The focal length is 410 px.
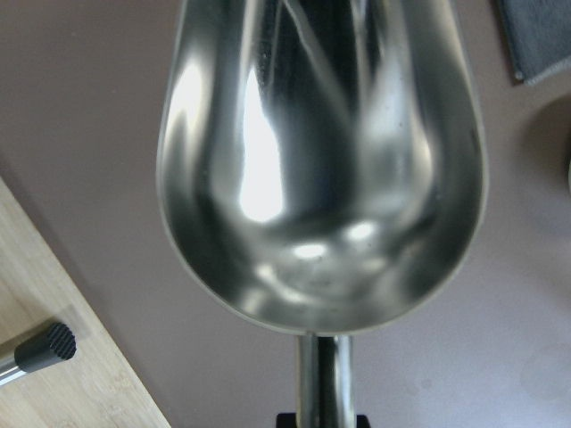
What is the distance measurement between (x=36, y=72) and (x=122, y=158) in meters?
0.090

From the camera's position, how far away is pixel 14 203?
33.2 cm

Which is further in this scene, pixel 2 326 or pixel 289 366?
pixel 289 366

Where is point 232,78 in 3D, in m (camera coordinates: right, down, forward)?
(-0.019, -0.047, 0.144)

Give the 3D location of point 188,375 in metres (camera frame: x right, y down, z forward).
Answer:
(-0.099, 0.165, 0.417)

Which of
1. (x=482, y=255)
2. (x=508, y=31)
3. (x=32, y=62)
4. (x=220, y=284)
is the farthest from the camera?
(x=482, y=255)

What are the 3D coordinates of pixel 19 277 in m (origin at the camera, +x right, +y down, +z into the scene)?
(-0.227, 0.055, 0.350)

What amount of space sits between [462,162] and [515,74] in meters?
0.271

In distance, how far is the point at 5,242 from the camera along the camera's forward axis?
339 millimetres

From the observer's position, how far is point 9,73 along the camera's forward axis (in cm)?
32.0

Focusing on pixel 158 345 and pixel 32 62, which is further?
pixel 158 345

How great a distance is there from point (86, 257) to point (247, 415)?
235 mm

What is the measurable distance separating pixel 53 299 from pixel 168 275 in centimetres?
9.8

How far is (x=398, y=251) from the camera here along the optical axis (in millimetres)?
135

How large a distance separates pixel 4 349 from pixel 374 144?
38.9cm

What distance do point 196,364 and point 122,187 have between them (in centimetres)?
19.0

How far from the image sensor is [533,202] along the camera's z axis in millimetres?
395

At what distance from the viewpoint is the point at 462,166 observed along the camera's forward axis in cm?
14.4

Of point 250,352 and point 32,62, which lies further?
point 250,352

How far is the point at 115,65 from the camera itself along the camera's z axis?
12.82 inches

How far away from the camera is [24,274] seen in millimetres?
349

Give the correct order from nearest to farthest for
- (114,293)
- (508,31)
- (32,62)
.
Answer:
1. (32,62)
2. (508,31)
3. (114,293)

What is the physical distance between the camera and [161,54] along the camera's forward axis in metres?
0.327
